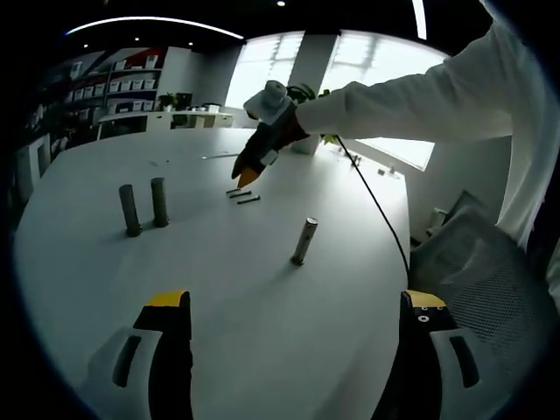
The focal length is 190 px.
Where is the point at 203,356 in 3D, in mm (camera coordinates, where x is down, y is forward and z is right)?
(115, 102, -71)

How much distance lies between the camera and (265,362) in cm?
11.5

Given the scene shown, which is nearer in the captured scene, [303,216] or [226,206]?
[226,206]

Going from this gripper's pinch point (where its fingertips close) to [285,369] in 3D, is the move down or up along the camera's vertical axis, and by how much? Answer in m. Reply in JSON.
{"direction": "down", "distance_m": 0.071}

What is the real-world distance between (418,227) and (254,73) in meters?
4.074

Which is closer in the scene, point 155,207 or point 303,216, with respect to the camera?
point 155,207

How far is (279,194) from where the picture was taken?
0.396 metres

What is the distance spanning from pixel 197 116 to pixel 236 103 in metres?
0.932

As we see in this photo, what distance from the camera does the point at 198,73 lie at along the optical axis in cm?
369.0

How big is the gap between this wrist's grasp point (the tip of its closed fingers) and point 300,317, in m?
0.067

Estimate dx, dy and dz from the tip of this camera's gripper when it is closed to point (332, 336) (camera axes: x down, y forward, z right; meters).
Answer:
(0.063, 0.035, 0.036)

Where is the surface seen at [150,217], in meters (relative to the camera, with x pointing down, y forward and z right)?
(0.006, 0.217, -0.210)

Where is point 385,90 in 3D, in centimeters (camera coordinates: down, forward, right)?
(-19.0, 21.3, 14.5)

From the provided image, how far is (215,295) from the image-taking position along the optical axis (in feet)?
0.522

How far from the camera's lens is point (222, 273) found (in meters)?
0.185

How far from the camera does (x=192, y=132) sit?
798mm

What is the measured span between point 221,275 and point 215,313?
0.048m

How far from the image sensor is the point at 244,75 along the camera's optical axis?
10.196 feet

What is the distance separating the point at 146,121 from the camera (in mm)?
1797

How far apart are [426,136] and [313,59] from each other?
305.0cm

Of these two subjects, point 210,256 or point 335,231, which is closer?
point 210,256

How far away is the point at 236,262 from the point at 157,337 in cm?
12.7

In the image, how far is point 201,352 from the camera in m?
0.105

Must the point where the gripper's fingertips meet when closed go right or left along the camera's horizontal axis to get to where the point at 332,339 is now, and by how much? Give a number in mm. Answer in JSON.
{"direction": "right", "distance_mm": 36}

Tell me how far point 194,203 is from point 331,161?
0.778m

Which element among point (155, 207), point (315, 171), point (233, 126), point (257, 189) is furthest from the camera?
point (233, 126)

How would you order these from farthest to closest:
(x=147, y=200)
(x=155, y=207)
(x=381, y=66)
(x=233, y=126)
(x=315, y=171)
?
(x=233, y=126), (x=381, y=66), (x=315, y=171), (x=147, y=200), (x=155, y=207)
